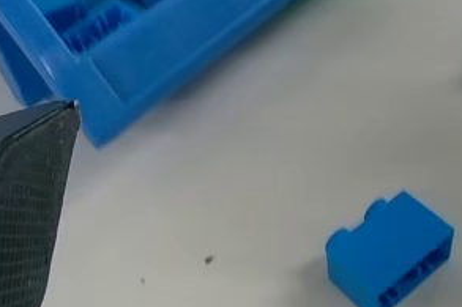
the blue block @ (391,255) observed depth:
0.173m
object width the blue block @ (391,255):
0.024m
